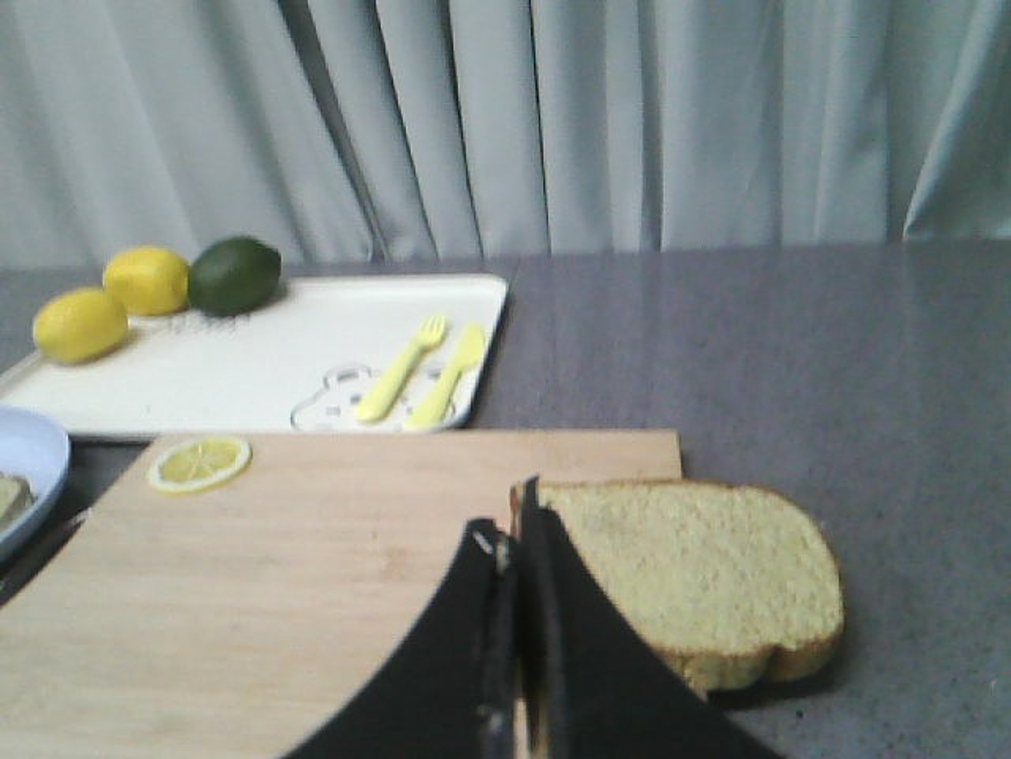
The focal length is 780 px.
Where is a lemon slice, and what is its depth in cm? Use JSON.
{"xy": [199, 462], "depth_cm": 47.2}
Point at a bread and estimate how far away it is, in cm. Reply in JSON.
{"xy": [695, 573], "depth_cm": 34.0}
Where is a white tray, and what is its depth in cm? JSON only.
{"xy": [270, 370], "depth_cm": 60.4}
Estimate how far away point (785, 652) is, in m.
0.305
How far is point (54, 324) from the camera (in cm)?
62.2
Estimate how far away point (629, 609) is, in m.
0.325
